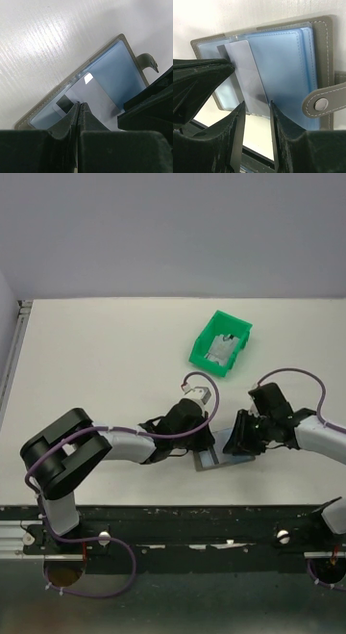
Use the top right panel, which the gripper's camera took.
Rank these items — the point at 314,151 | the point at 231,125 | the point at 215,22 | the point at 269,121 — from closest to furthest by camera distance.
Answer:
the point at 314,151 → the point at 231,125 → the point at 215,22 → the point at 269,121

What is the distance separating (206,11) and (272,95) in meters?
0.108

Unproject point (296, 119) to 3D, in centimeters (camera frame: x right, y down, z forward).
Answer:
(3.5, 3.2, 13.7)

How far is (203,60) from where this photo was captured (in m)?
0.142

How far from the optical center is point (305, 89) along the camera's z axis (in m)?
0.117

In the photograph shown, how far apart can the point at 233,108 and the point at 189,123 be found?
225mm

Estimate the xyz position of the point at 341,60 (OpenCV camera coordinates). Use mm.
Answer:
(59, -19, 101)

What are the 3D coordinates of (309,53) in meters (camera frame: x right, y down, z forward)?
(0.035, -0.023, 0.102)

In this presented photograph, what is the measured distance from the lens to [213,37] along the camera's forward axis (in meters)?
0.160

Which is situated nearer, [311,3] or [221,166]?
[221,166]

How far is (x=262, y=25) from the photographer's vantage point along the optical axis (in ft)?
0.397

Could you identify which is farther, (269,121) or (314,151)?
(269,121)

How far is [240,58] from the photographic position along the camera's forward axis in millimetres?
146

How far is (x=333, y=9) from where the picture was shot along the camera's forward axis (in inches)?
3.51

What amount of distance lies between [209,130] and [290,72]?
2.90 inches

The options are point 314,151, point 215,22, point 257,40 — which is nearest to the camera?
point 314,151

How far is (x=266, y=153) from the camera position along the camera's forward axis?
233 mm

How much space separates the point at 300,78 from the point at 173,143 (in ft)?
0.320

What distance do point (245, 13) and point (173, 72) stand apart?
7.9 cm

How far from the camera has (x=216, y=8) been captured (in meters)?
0.138

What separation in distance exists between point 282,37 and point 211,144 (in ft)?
0.285

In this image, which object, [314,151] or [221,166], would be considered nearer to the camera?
[314,151]

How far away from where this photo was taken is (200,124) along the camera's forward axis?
325 mm
